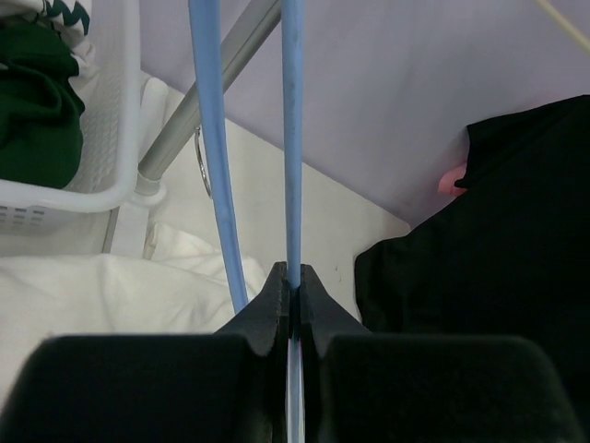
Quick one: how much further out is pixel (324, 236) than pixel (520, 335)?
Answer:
147 mm
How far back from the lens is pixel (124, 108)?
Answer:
306 mm
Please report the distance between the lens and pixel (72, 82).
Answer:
333 mm
